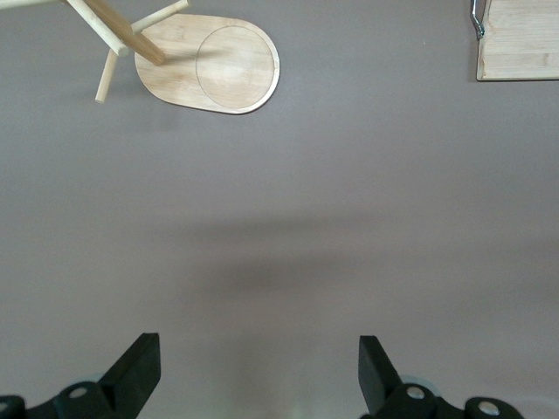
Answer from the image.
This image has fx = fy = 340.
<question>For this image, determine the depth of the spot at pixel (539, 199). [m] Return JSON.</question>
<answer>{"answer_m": 0.572}</answer>
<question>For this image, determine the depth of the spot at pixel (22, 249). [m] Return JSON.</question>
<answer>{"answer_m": 0.568}</answer>
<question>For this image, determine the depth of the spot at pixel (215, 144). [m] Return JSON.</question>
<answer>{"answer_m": 0.542}</answer>
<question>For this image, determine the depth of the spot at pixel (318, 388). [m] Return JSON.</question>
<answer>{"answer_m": 0.637}</answer>
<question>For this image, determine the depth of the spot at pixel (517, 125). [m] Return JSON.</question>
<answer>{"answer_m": 0.545}</answer>
